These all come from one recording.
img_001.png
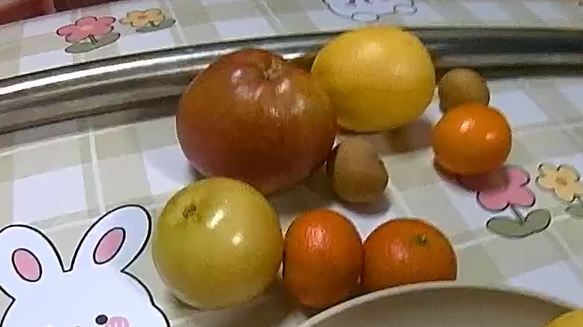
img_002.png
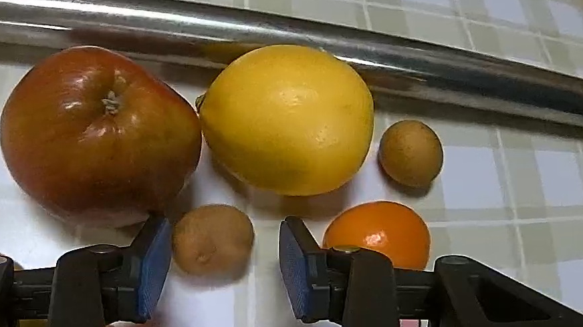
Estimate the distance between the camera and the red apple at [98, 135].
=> I'd say 141mm.
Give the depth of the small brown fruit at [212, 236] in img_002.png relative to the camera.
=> Maybe 161mm.
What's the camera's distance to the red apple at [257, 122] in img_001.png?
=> Looks like 220mm.
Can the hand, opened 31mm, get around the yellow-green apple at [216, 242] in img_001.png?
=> no
